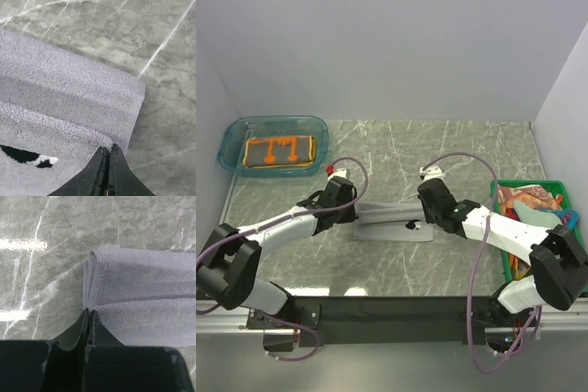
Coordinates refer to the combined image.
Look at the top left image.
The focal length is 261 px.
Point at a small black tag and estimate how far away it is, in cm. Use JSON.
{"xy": [25, 156], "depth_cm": 20.1}
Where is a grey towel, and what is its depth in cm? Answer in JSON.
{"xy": [2, 109], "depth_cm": 18.7}
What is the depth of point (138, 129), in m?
0.220
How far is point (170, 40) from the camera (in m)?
0.216
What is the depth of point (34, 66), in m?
0.196
